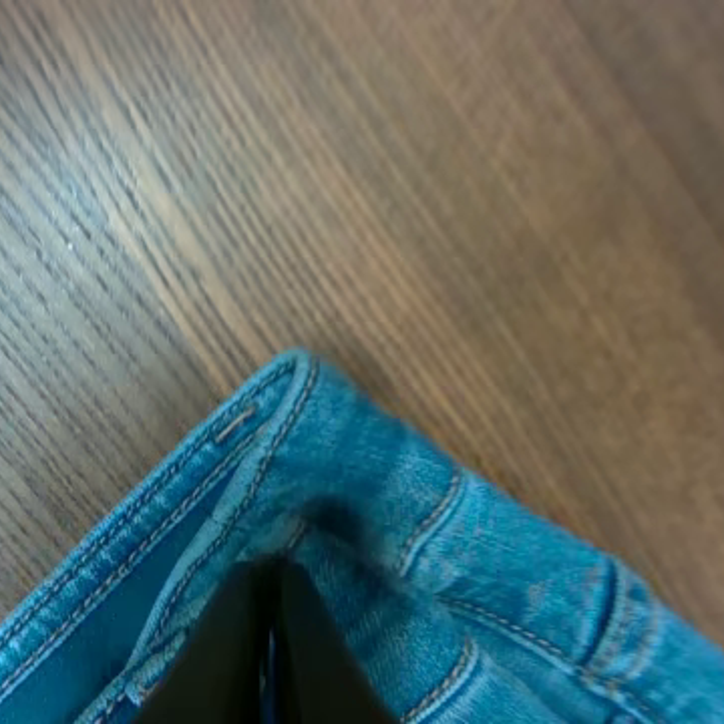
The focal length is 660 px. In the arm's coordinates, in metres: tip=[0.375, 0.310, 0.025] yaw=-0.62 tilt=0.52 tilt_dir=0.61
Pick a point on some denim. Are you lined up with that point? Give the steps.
Denim: pixel (505, 626)
Spot straight below the gripper: (241, 550)
Gap right in the image ≈ 0.052 m
Gap up in the image ≈ -0.017 m
Image right, in the arm's axes = (cos(yaw), sin(yaw)) = (cos(-0.62), sin(-0.62)) = (0.814, -0.581)
Image up, in the arm's axes = (-sin(yaw), cos(yaw)) = (0.581, 0.814)
Move = gap right × image right + gap up × image up = 0.052 × (0.814, -0.581) + (-0.017) × (0.581, 0.814) = (0.032, -0.044) m
New position = tip + move = (0.375, 0.310) + (0.032, -0.044) = (0.407, 0.266) m
Length of the move = √(0.032² + (-0.044)²) = 0.054 m
Lined up (within 0.02 m)? 0.054 ≥ 0.02, so no
